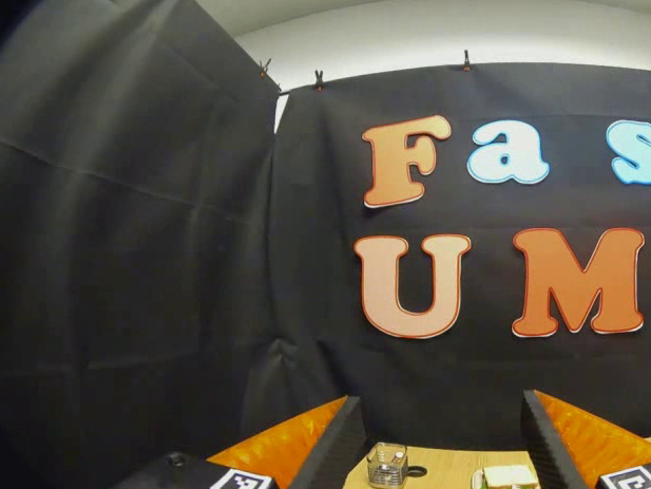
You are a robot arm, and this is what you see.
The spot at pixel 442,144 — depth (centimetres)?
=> 97.4 centimetres.
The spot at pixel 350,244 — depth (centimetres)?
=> 105.2 centimetres.
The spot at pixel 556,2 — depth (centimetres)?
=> 146.9 centimetres.
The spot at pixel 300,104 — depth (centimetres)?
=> 127.6 centimetres.
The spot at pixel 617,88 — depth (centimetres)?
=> 70.0 centimetres.
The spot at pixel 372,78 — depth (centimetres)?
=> 119.5 centimetres.
